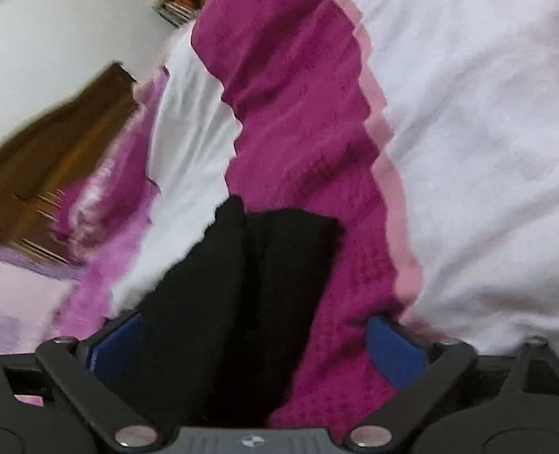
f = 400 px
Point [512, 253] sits 10.6 cm from the camera.
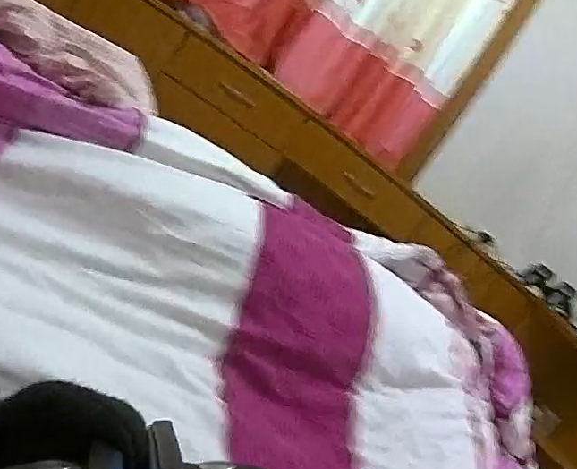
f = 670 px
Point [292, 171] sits 254.7 cm from the camera.
